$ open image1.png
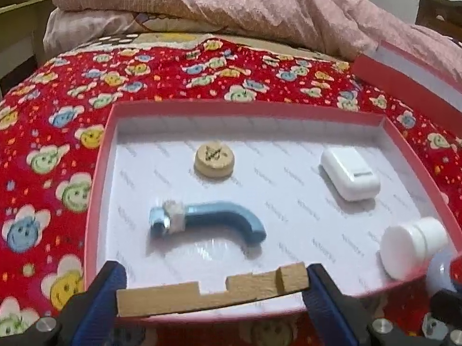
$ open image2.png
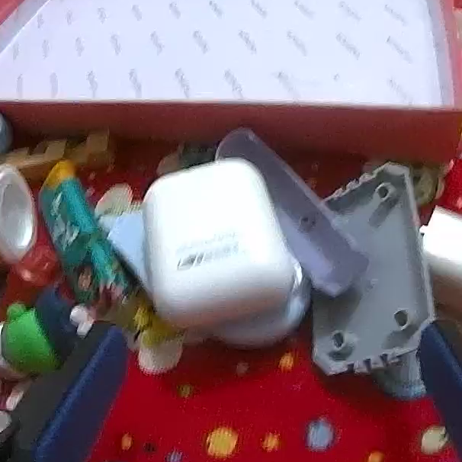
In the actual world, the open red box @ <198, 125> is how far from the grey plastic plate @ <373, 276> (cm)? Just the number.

9

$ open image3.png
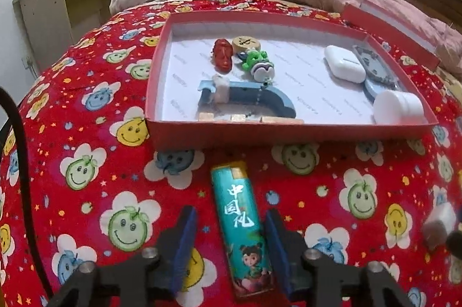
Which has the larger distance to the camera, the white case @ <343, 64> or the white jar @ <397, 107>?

white case

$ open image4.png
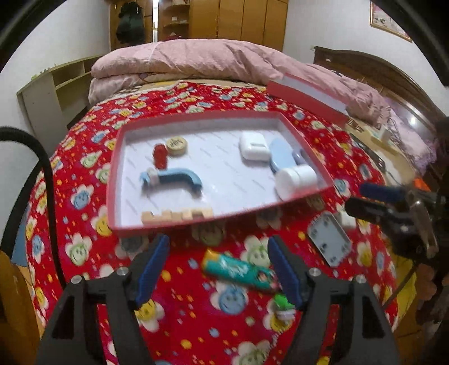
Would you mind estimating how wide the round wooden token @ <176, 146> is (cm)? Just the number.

3

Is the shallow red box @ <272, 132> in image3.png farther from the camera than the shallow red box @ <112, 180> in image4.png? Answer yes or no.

No

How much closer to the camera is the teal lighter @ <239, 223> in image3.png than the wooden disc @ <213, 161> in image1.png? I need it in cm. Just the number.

11

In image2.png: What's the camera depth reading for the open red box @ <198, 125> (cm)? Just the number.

19

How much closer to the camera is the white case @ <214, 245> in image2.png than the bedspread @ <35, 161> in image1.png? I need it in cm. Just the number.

8

